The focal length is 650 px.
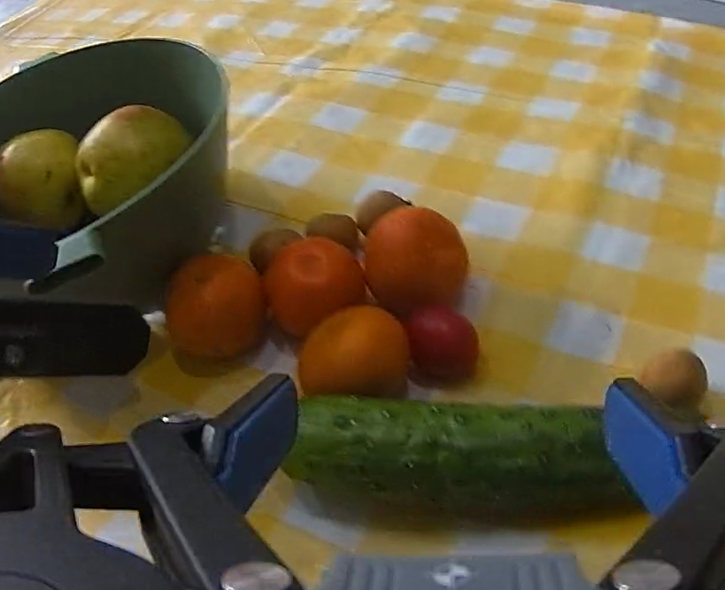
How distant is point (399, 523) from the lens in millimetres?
231

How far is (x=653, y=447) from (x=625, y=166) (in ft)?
0.951

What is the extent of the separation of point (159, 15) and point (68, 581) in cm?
64.5

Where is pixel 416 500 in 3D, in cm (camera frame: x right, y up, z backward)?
(1.7, -6.9, -21.6)

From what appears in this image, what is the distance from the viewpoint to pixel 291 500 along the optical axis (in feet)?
0.808

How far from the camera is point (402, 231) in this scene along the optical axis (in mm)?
280

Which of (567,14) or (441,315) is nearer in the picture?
(441,315)

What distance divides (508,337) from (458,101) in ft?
0.659

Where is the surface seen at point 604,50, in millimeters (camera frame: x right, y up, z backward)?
(179, 183, -450)

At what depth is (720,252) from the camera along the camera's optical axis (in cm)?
30.0

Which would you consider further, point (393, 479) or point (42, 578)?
point (393, 479)

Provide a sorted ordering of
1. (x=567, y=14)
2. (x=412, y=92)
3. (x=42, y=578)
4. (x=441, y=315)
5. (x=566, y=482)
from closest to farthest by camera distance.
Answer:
(x=42, y=578), (x=566, y=482), (x=441, y=315), (x=412, y=92), (x=567, y=14)

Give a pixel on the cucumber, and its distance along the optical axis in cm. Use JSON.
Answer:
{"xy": [455, 459], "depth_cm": 21.1}

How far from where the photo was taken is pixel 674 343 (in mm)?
269

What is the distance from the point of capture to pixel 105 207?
0.332 m

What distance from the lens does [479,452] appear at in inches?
8.28

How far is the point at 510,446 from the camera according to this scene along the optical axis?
0.209 meters

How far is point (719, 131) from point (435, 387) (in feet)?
0.848
